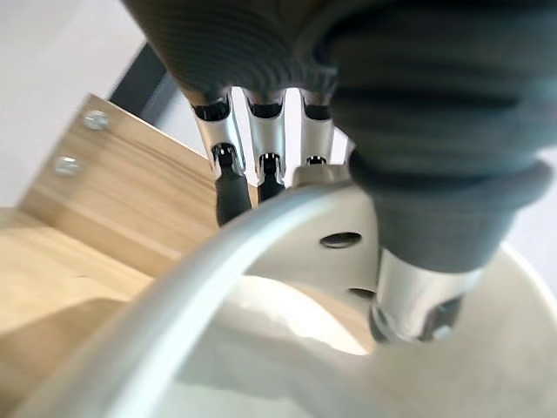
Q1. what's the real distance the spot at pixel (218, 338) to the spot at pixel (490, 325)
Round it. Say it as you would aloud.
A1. Eleven centimetres.

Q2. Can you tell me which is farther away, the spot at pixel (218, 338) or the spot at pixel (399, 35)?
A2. The spot at pixel (218, 338).

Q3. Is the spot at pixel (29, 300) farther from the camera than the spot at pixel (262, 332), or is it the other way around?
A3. The spot at pixel (262, 332).

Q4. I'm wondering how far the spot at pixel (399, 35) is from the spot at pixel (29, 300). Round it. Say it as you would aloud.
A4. Twelve centimetres.

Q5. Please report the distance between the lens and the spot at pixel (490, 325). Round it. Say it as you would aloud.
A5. Eleven centimetres.

